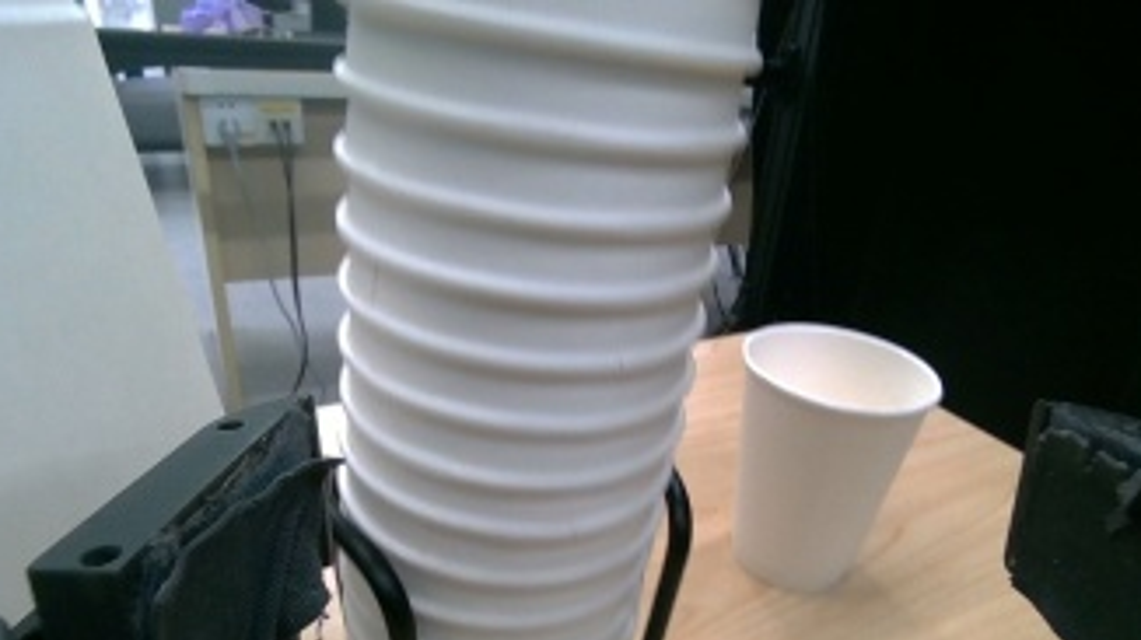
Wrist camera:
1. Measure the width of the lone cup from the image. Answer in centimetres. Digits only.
7.0
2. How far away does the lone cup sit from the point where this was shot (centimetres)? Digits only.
32.5
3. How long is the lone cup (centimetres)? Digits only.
12.5
